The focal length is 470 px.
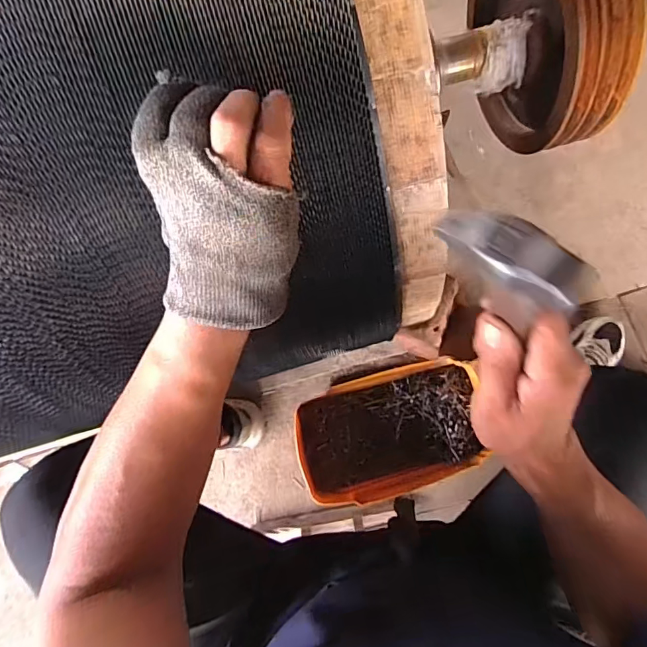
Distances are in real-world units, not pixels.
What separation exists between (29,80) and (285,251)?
0.188 meters

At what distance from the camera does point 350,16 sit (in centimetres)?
29.8

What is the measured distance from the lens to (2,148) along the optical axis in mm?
301

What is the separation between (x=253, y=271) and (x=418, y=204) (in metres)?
0.155

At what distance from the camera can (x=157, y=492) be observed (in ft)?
1.078

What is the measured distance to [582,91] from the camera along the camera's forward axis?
0.528 metres

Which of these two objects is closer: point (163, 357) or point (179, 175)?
point (179, 175)

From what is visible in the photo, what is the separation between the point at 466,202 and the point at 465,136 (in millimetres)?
157

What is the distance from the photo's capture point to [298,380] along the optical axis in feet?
3.186

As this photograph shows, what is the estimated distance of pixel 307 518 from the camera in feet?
3.004

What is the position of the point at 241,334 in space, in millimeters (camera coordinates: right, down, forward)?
(-57, 7, 334)

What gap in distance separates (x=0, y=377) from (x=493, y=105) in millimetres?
698

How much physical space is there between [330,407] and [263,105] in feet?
1.165

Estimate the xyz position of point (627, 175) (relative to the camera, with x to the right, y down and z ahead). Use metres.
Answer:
(0.670, -0.328, 0.979)

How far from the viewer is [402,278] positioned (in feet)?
1.386

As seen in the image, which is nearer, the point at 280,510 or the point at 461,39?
the point at 461,39

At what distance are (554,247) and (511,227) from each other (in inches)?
0.92

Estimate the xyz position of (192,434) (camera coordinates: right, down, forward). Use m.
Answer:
(-0.090, 0.076, 0.339)

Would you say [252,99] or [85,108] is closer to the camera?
[252,99]

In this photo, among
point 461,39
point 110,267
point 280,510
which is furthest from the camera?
point 280,510

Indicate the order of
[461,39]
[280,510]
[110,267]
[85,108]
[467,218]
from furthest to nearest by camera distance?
[280,510]
[461,39]
[110,267]
[85,108]
[467,218]

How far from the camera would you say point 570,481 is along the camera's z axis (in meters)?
0.337

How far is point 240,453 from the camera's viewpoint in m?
0.942
